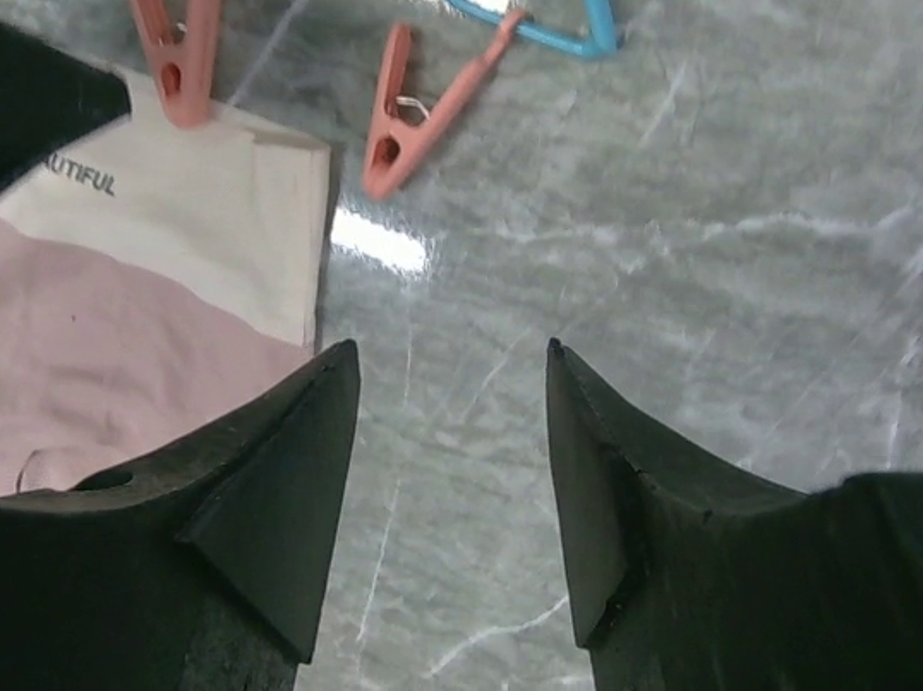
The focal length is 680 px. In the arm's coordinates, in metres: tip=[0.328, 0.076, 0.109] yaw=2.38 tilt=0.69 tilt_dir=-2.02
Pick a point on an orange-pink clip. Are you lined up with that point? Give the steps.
Orange-pink clip: at (400, 143)
Spot straight below the gripper: (528, 267)
Gap right in the image ≈ -0.041 m
Gap up in the image ≈ 0.044 m
Image right, in the arm's axes = (cos(yaw), sin(yaw)) = (cos(2.38), sin(2.38)) = (-0.724, 0.690)
Image up, in the arm's axes = (-sin(yaw), cos(yaw)) = (-0.690, -0.724)
Move = gap right × image right + gap up × image up = -0.041 × (-0.724, 0.690) + 0.044 × (-0.690, -0.724) = (-0.001, -0.060) m
Target = tip + move = (0.328, 0.076) + (-0.001, -0.060) = (0.327, 0.016) m
Length of the move = √((-0.001)² + (-0.060)²) = 0.060 m
Lined up (within 0.02 m)? 0.060 ≥ 0.02, so no
